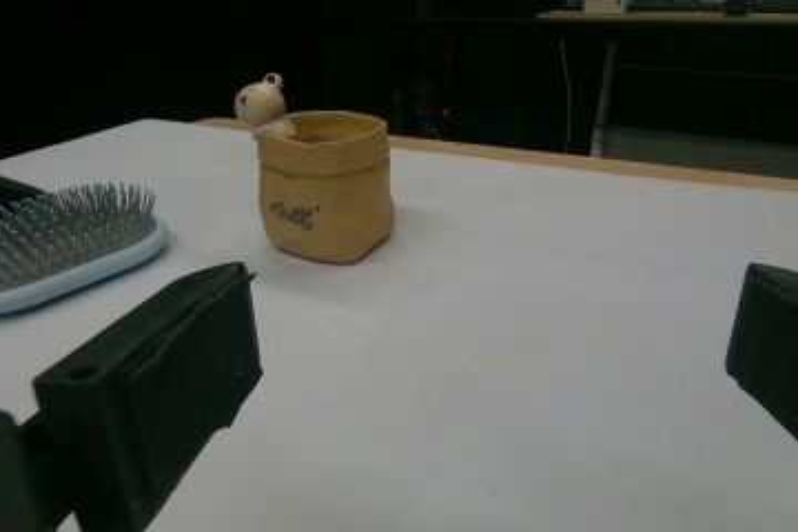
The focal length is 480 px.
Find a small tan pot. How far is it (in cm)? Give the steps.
Position in the image: (326, 202)
Opposite edges: (260, 187), (389, 187)
Apparent size = 389 - 260 = 129 px
Real size: about 7.7 cm
Distance from the camera = focal length * real size / apparent size = 480 * 7.7 / 129 = 28.7 cm
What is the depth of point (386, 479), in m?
0.17
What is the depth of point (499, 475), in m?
0.17
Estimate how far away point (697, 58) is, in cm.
147.7
